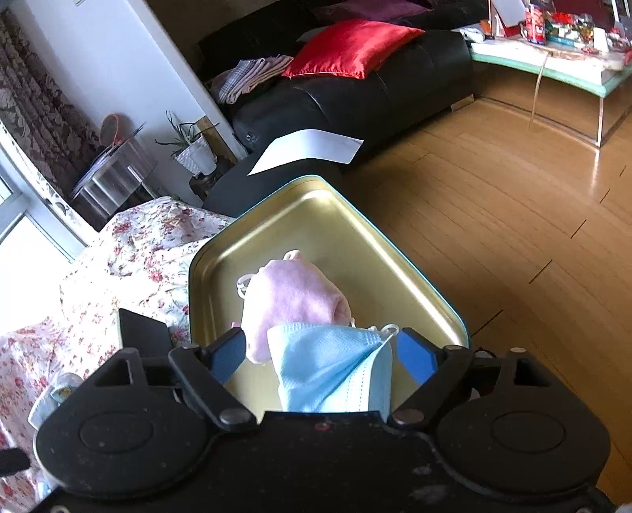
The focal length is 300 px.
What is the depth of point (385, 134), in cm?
95.0
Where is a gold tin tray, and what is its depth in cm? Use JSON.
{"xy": [306, 216], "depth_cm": 34.5}
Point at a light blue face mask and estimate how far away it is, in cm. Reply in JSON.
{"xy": [330, 369], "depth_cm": 16.5}
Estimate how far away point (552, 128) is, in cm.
73.1
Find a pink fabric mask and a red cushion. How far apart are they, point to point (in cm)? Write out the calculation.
Pink fabric mask: pixel (288, 291), depth ≈ 21.2 cm
Red cushion: pixel (352, 49), depth ≈ 78.0 cm
Difference across the image ≈ 72.6 cm
Depth difference = 78.0 - 21.2 = 56.8 cm
Total distance = √(difference across the image² + depth difference²) = √(72.6² + 56.8²) = 92.2 cm
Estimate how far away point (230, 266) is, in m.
0.35
